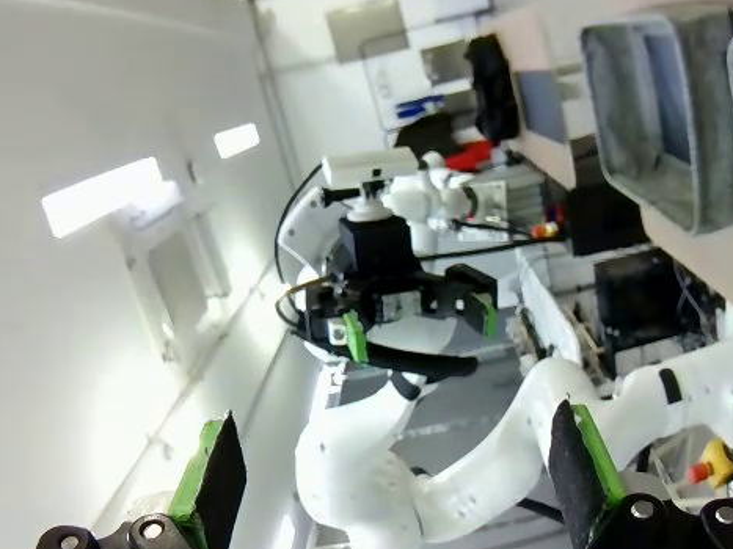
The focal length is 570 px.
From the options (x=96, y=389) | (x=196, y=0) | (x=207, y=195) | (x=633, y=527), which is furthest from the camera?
(x=196, y=0)

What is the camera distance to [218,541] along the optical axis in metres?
0.112

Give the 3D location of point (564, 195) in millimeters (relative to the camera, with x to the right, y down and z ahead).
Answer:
(653, -260, 1813)

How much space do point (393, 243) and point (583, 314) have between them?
2643 millimetres

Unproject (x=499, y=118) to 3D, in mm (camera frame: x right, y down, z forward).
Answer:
(541, -629, 2229)

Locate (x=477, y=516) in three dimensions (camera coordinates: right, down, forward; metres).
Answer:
(0.165, 0.355, 0.785)

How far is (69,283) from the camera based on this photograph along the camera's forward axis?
2.024 meters

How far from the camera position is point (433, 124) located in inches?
193.59

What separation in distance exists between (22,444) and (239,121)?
338.0cm

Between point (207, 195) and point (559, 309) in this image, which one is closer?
point (559, 309)

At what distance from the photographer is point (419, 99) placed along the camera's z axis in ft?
17.603

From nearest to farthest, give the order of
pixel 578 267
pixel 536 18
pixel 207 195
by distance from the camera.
1. pixel 536 18
2. pixel 578 267
3. pixel 207 195

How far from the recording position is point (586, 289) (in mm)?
2813

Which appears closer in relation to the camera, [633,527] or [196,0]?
[633,527]

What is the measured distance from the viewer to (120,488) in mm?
1987

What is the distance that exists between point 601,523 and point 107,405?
7.498 ft

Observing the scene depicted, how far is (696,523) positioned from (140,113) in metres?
3.227

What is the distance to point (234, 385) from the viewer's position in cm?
322.6

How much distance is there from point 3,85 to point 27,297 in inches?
32.53

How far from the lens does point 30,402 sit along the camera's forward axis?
1.663 m

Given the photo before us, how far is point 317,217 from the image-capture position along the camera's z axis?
51.7 cm

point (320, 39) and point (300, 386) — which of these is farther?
point (320, 39)

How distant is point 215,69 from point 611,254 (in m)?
3.193
